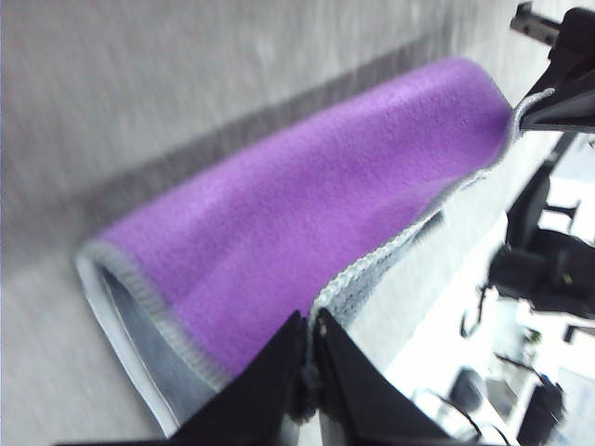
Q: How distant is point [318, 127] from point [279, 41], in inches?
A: 1.7 inches
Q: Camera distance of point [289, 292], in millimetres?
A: 179 millimetres
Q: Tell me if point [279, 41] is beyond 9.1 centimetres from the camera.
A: Yes
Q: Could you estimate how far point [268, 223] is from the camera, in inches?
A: 6.9 inches
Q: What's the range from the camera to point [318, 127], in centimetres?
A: 19.9 centimetres
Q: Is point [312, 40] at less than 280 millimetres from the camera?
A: Yes
